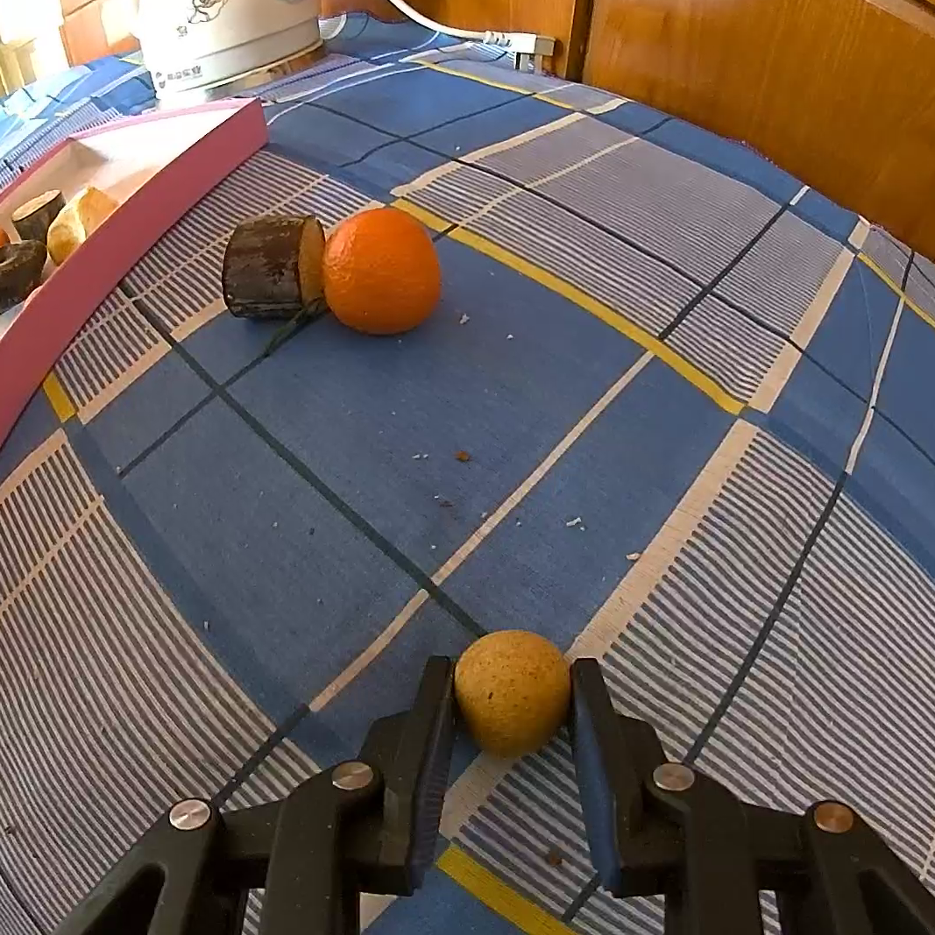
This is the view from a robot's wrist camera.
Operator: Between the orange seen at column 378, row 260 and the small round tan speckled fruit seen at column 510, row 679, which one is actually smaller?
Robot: small round tan speckled fruit
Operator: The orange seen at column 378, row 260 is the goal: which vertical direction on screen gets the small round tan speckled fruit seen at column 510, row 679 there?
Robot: up
